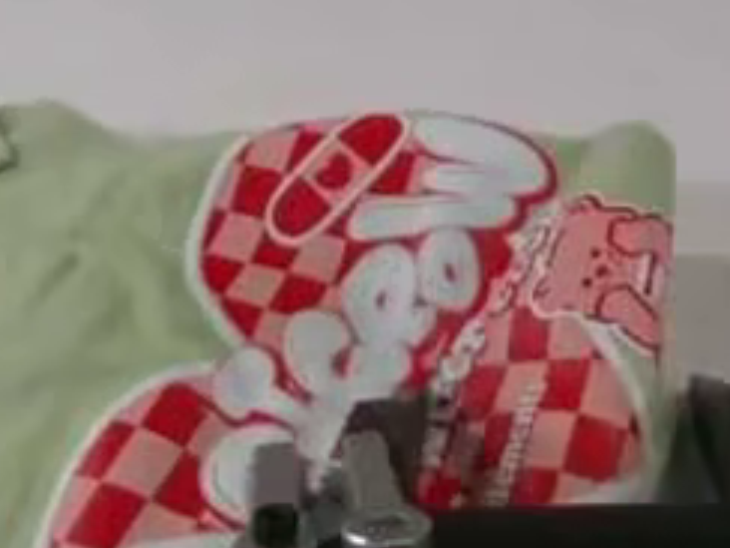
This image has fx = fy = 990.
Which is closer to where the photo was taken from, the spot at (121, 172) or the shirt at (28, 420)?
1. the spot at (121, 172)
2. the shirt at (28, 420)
2
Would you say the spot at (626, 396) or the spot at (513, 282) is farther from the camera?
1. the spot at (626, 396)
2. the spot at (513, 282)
2
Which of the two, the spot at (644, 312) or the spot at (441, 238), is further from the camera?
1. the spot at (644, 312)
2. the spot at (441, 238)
2
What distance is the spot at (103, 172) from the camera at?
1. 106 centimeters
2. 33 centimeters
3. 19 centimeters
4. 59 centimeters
2
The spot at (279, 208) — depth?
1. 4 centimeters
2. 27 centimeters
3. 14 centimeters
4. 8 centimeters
2
